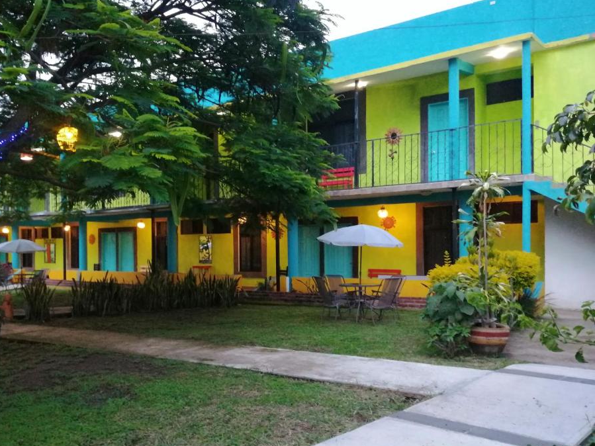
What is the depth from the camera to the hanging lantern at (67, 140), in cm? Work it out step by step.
Edge pixels: (67, 125), (67, 151)
Actual size parallel to the image plane ≈ 31.8 cm
Apparent size = 151 − 125 = 26 px
Focal length ≈ 530 px
Depth = focal length × actual size / apparent size = 530 × 31.8 / 26 = 648.2 cm
